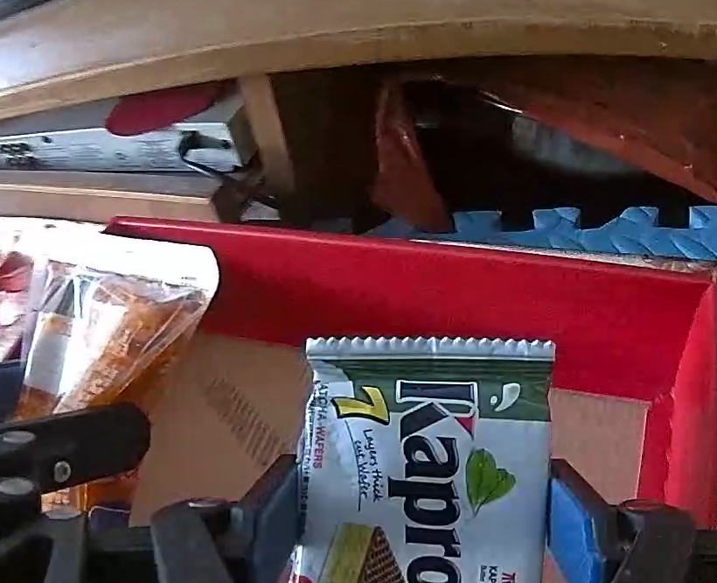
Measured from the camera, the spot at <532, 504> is 0.122 m away.
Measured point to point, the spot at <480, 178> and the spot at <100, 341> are 0.291 m apart.
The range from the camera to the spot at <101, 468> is 0.134 m.
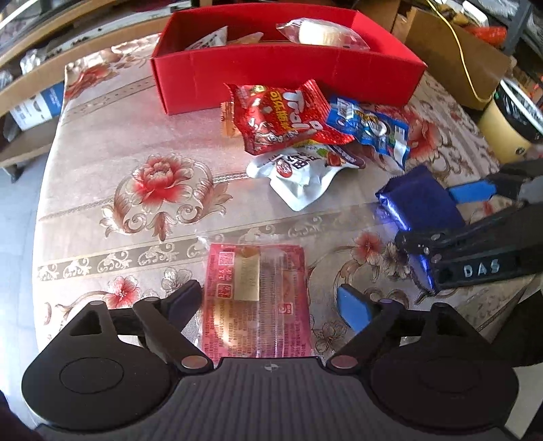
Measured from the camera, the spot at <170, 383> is 0.051 m away.
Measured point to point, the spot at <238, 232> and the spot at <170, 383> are 0.129 m apart.
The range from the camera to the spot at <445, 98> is 0.289 m.
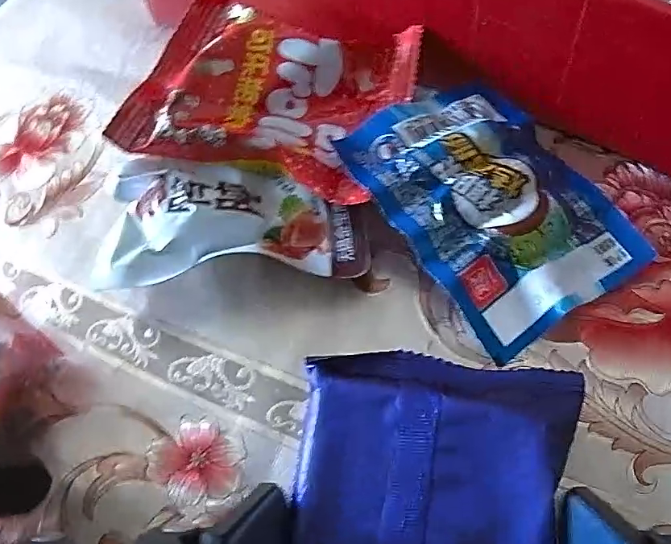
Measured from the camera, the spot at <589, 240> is 0.178 m away.
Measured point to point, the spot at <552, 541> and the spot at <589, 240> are 0.098 m apart.
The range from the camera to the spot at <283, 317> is 0.185 m.
